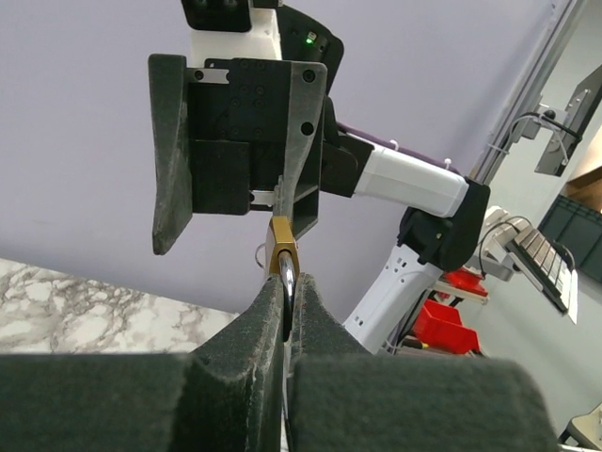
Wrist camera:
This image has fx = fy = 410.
(1) Who's closer to the camera, the point at <282, 90> or the point at <559, 363>?
Solution: the point at <282, 90>
(2) I'd like the distance from the camera to the point at <371, 234>. (Unit: m)
Solution: 0.884 metres
(3) The point at <483, 74> and the point at <293, 47>: which one is nearer to the camera?
Solution: the point at <293, 47>
(4) the depth at the point at <549, 189>? (Unit: m)
Solution: 2.636 metres
